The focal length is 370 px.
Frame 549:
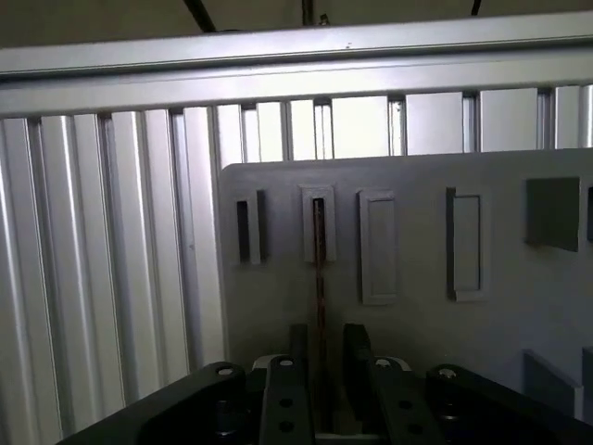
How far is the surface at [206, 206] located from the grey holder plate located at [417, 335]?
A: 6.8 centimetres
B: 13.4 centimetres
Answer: B
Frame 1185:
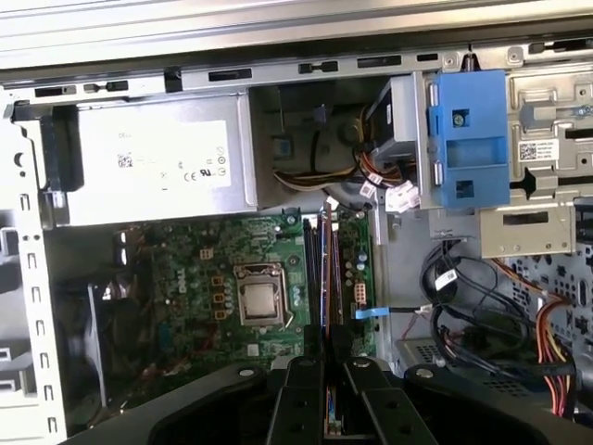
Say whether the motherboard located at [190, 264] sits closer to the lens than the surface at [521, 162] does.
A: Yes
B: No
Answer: B
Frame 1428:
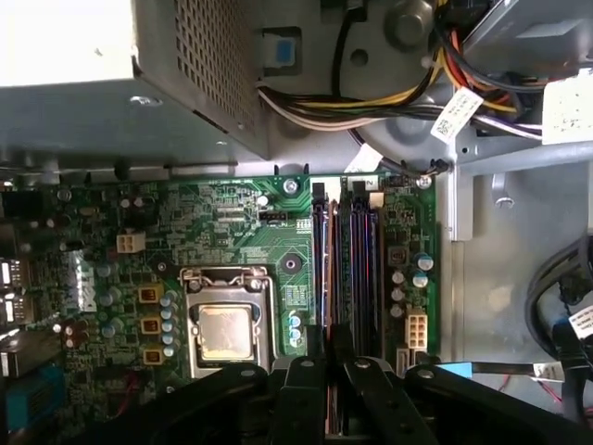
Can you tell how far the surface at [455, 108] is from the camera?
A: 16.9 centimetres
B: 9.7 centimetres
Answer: A
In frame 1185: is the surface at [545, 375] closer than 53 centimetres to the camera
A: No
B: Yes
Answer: B
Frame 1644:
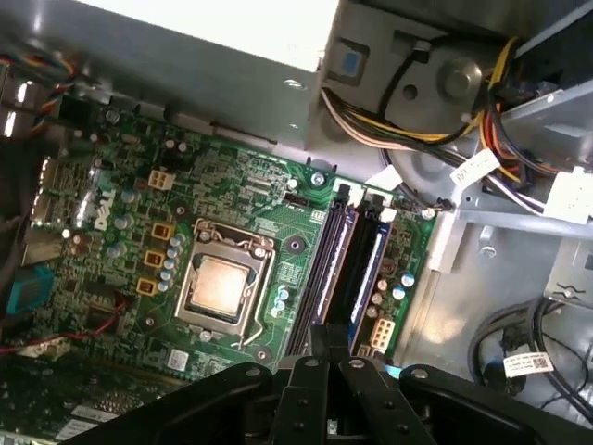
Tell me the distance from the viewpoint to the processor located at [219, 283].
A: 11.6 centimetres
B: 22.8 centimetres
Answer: B
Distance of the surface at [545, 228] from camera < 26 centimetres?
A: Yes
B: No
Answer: A
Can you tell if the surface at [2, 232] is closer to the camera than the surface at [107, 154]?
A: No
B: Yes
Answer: B
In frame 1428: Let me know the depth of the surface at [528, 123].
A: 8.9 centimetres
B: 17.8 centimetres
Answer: B
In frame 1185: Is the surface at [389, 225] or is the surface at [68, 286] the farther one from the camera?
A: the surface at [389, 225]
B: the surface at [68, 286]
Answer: A
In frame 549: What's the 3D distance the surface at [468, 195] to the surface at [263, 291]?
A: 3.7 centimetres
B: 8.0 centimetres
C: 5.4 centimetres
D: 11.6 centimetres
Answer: D
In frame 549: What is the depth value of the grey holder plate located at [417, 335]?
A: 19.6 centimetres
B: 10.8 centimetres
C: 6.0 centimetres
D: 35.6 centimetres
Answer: A
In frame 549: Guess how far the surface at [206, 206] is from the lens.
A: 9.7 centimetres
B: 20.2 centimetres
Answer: B
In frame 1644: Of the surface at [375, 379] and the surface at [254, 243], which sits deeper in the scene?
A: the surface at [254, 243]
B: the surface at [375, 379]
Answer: A
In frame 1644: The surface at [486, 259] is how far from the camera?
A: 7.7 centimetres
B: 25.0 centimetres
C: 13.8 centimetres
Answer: B
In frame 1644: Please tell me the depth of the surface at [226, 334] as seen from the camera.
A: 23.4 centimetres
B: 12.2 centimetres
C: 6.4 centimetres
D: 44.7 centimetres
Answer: A
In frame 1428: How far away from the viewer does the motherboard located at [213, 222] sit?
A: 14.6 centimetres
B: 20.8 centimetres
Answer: B
